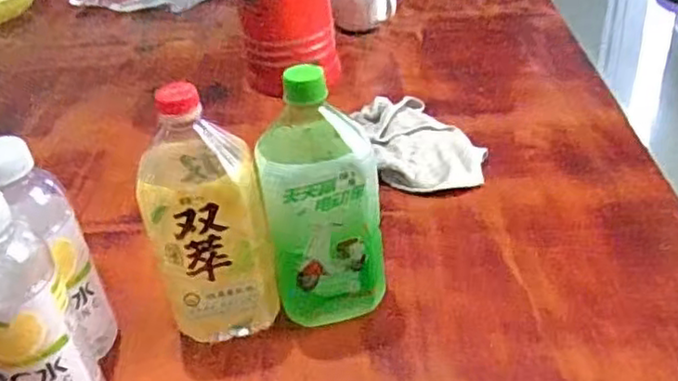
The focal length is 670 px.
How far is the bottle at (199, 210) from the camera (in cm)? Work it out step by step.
Opposite edges: (172, 82), (227, 340)
Real span ≈ 21.0 cm
Span in pixels = √((227 − 172)² + (340 − 82)²) = 264 px
Distance from the camera = focal length × real span ÷ span in pixels = 670 × 21.0 ÷ 264 = 53.3 cm
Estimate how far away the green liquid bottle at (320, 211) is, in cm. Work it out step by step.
Opposite edges: (298, 64), (343, 320)
Real span ≈ 21.1 cm
Span in pixels = √((343 − 298)² + (320 − 64)²) = 260 px
Distance from the camera = focal length × real span ÷ span in pixels = 670 × 21.1 ÷ 260 = 54.4 cm
